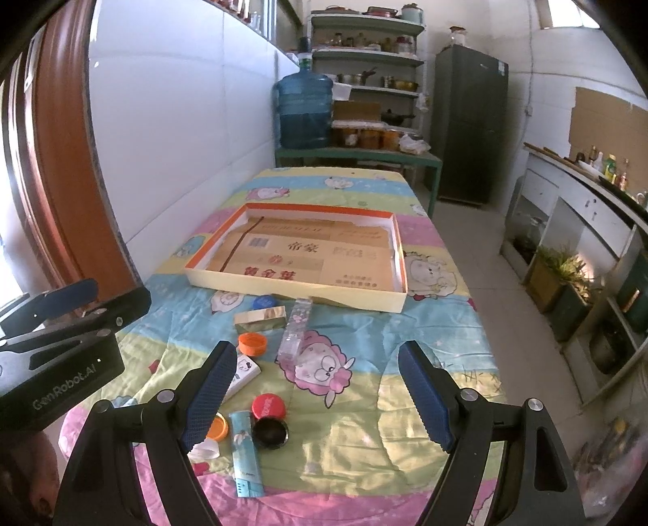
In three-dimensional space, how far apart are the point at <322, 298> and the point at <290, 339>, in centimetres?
approx. 7.2 centimetres
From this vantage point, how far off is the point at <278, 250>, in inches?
approx. 15.5 inches
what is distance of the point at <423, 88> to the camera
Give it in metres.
approx. 1.553 metres
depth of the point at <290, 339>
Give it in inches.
approx. 9.8 inches
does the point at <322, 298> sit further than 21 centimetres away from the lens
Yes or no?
yes
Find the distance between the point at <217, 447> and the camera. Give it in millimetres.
approx. 170 millimetres
